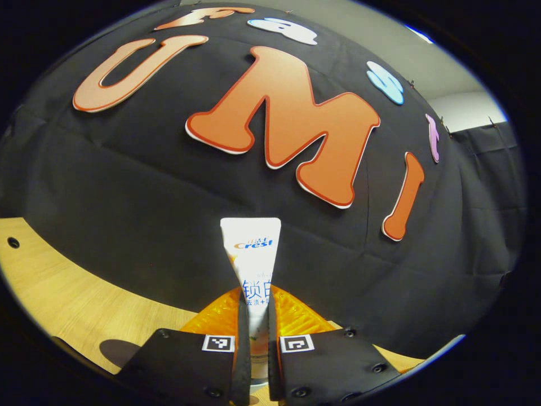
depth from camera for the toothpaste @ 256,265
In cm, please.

Looks like 11.6cm.

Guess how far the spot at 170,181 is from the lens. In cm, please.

Its depth is about 28.1cm.

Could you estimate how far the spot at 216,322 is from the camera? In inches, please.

3.0in or so.

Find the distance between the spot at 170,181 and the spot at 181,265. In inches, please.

Close to 7.5in.

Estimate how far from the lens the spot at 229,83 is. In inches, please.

The camera is 11.2in from the spot at 229,83.

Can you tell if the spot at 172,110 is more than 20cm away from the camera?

yes

